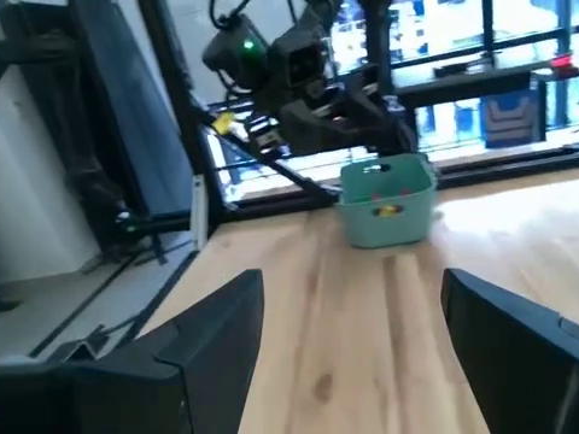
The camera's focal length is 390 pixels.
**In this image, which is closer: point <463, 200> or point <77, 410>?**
point <77, 410>

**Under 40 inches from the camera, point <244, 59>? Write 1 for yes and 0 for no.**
1

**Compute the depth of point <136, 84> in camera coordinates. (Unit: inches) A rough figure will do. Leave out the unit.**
110

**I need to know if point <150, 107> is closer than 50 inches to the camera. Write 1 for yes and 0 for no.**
0

